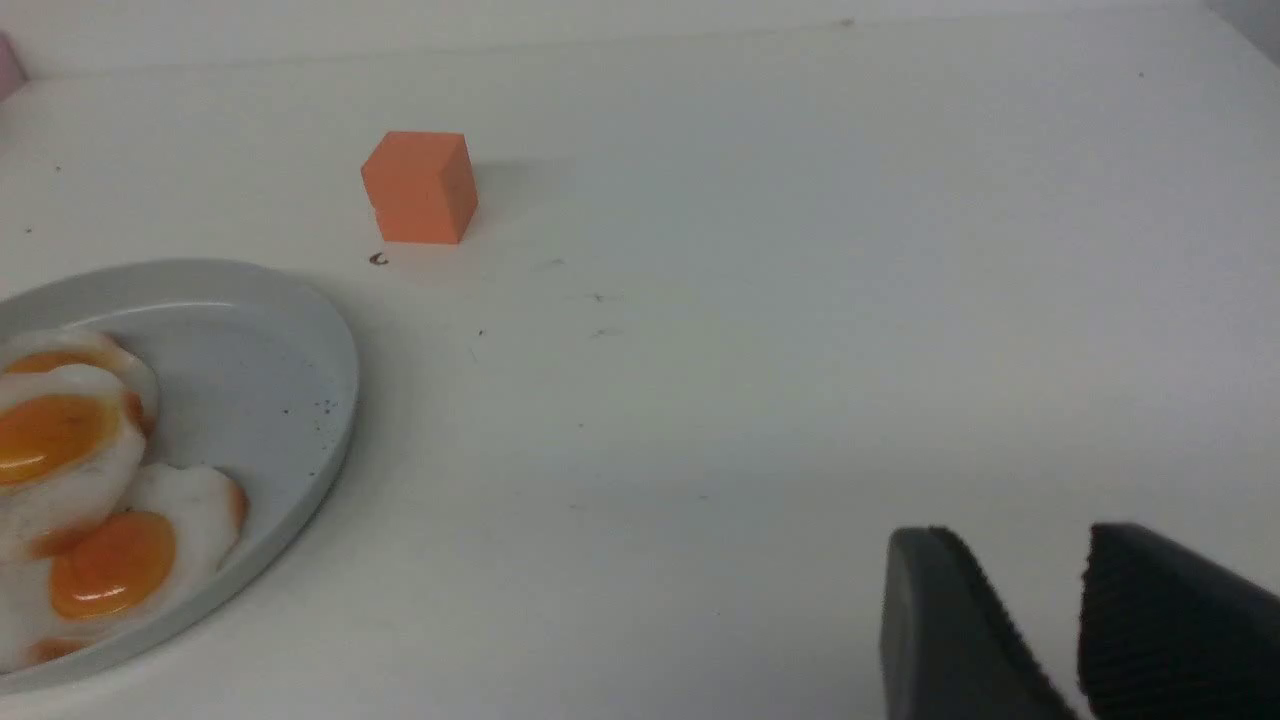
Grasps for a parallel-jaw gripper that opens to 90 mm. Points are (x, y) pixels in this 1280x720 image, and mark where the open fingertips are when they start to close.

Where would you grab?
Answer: [[350, 211], [494, 224]]

